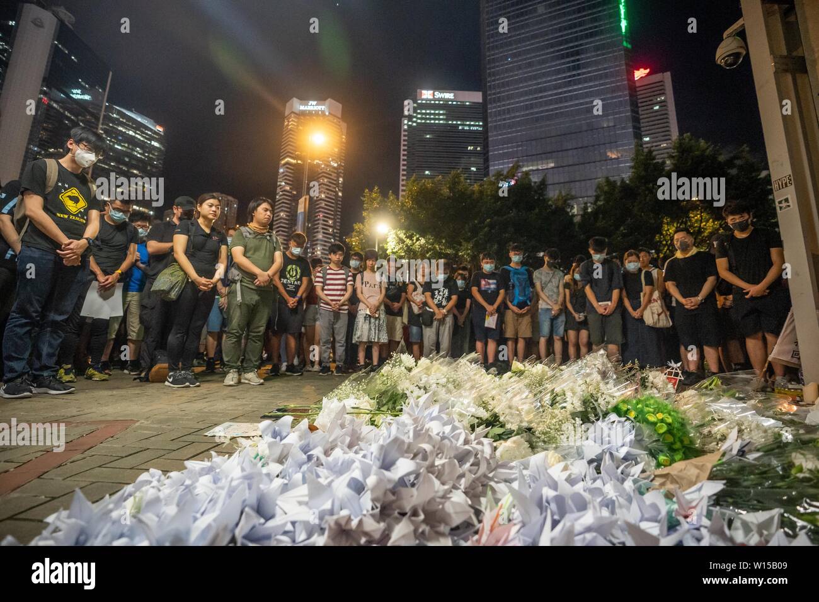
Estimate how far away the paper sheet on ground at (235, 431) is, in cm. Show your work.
Endpoints: (203, 433), (260, 433)
Actual size ~ 37.5 cm
Size in pixels = 260 - 203 = 57 px
Focal length ~ 380 px
Distance = focal length * actual size / size in pixels = 380 * 37.5 / 57 = 250.0 cm
